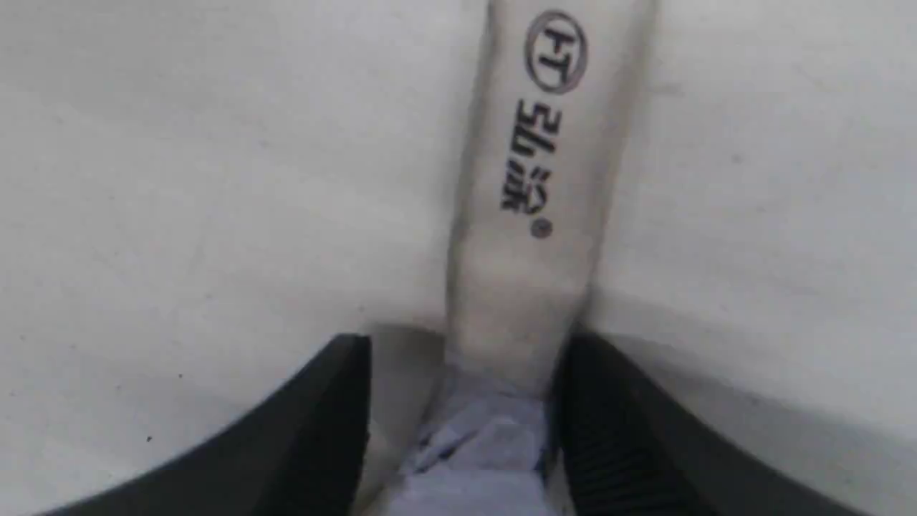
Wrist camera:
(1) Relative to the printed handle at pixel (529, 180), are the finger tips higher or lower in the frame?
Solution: Lower
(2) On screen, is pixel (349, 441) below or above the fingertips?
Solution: Below
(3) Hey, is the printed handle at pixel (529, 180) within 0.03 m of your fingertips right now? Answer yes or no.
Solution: No
